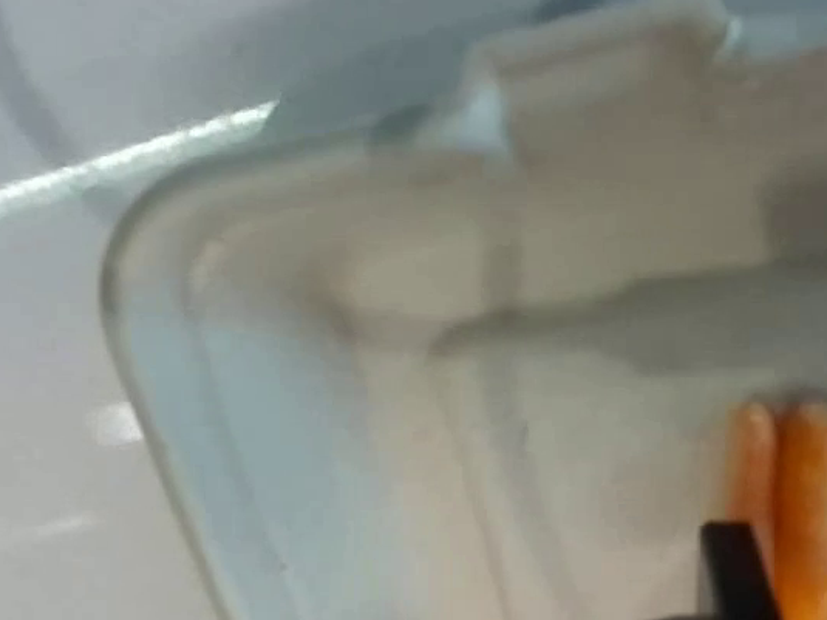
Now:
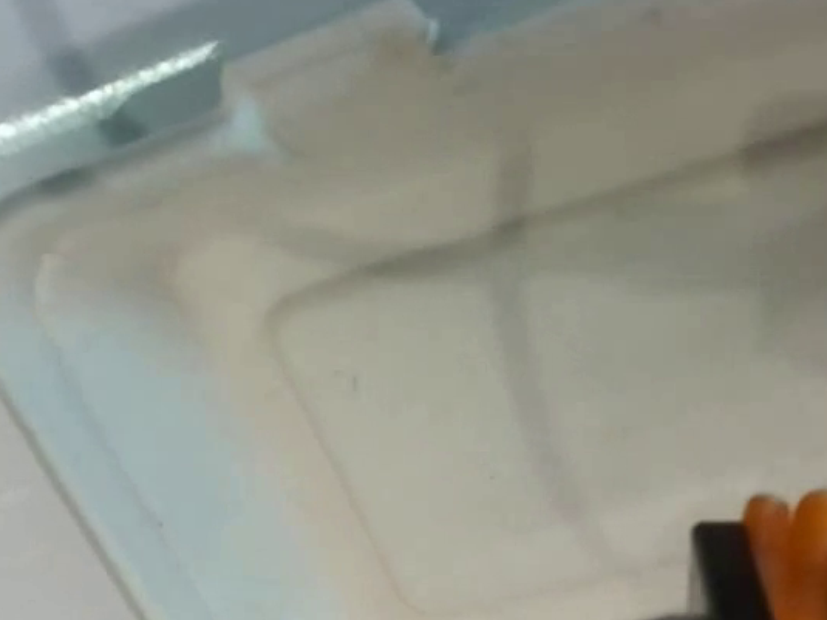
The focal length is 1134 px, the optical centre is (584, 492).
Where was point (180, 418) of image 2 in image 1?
[321, 451]
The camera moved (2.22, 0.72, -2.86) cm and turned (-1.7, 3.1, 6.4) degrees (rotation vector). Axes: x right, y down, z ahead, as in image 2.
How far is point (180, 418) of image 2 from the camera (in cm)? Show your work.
In image 1: (321, 451)
Lens distortion: small
Corrected for the turn = (321, 451) rotated by (1.7, -3.1, -6.4) degrees = (250, 450)
Disparity in x = 250 - 180 = 70 px
Pixels from centre = 250 - 584 = -334 px
Depth = (focal length * move right - pixels from centre * move ahead) / disparity = (1134 * 2.22 - (-334) * (-2.86)) / 70 = (2517.48 - 955.24) / 70 = 1562.24 / 70 = 22.3 cm
